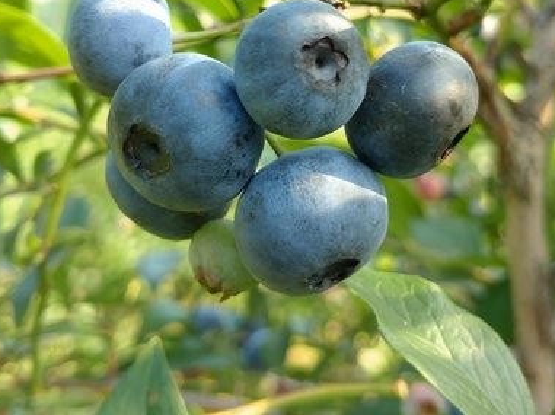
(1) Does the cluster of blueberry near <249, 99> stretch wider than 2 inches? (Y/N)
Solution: N
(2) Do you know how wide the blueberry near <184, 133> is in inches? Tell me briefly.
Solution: I'd put it at 0.6 inches.
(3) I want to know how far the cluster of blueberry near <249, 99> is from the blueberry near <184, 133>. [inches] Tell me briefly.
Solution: 0.3 inches
